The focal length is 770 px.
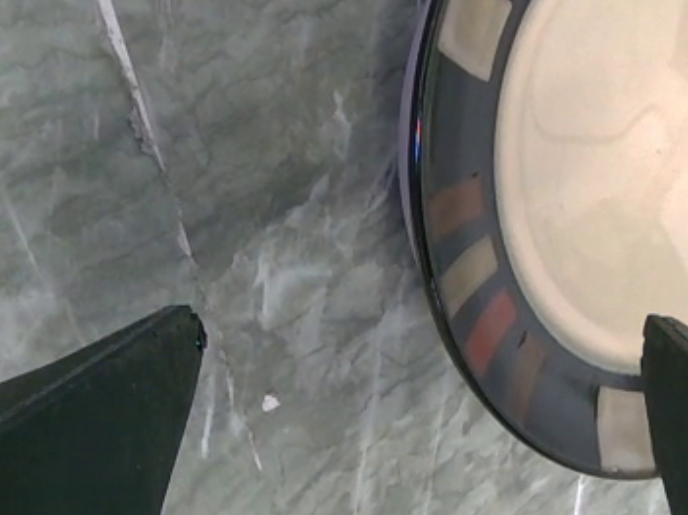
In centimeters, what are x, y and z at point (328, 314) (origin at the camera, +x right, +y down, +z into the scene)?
(-0.4, 1.7, 23.7)

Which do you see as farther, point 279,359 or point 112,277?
point 279,359

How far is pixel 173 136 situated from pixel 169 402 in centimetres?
8.7

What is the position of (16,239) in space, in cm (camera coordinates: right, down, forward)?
(-7.7, -0.4, 19.3)

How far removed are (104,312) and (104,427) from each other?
0.095m

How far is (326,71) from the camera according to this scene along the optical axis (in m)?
0.220

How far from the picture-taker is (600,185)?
0.776 feet

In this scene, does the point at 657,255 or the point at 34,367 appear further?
the point at 657,255

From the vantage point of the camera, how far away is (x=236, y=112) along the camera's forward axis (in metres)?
0.210

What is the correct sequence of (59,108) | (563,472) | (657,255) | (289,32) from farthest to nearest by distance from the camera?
(563,472) → (657,255) → (289,32) → (59,108)

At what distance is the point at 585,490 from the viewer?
12.25 inches

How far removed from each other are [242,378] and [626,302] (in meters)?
0.127

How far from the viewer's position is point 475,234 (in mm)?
206

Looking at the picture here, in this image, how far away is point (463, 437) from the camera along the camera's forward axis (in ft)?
0.894

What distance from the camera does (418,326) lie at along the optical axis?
9.99 inches

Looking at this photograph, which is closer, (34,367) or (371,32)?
(34,367)

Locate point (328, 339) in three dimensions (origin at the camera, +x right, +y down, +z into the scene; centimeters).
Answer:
(-0.4, 2.5, 23.8)

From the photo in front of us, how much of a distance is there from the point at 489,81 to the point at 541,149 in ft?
0.106

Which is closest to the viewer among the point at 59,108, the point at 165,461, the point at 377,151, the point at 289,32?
the point at 165,461

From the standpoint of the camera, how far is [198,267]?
21.5 centimetres

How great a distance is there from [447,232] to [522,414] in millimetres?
61

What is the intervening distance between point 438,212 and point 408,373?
8.0cm

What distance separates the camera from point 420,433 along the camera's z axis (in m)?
0.263
